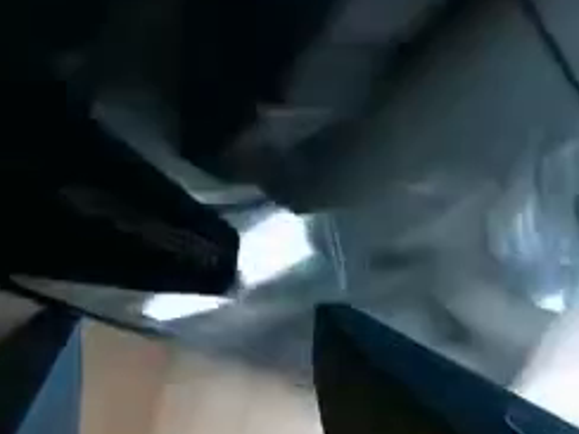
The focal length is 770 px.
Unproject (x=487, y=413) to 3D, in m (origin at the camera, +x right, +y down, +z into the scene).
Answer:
(0.018, 0.019, 0.079)

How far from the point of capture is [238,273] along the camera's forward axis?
134 millimetres

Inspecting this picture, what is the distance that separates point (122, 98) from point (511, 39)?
0.056m

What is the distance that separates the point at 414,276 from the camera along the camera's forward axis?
183 millimetres

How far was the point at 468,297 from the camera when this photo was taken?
204 mm

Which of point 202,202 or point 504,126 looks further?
point 202,202

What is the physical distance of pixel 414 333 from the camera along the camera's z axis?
183 millimetres

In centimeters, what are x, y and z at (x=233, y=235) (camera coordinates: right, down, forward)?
(-1.0, 0.3, 13.2)

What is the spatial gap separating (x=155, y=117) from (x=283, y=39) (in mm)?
23

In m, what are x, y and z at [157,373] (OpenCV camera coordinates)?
(-0.021, 0.025, 0.124)

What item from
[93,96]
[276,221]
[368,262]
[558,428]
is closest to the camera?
[558,428]

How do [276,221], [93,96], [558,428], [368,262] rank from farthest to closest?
[368,262] → [276,221] → [93,96] → [558,428]

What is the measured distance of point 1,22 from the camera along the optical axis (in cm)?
10.2

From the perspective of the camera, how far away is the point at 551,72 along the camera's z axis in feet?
0.297

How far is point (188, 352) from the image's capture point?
12.8 cm

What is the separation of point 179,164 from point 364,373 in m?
0.048

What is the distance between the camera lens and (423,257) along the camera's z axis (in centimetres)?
18.6

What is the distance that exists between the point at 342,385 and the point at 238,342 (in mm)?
42

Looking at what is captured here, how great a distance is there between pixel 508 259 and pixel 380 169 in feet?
0.451

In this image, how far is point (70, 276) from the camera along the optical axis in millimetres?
108

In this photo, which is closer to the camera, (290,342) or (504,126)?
(504,126)
